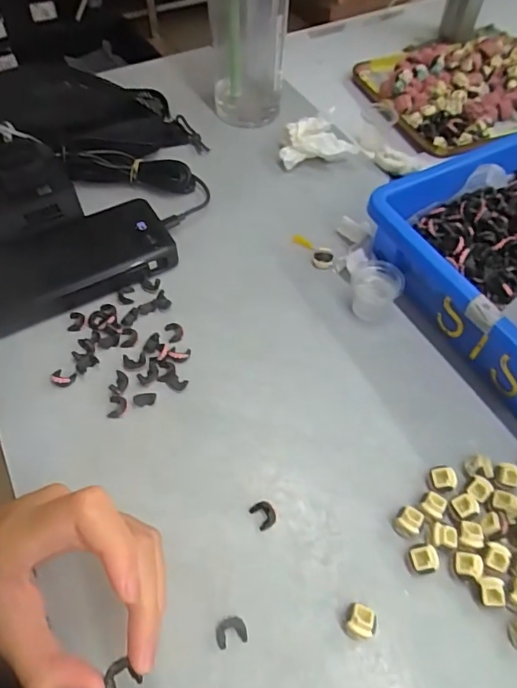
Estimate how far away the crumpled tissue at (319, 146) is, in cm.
47.3
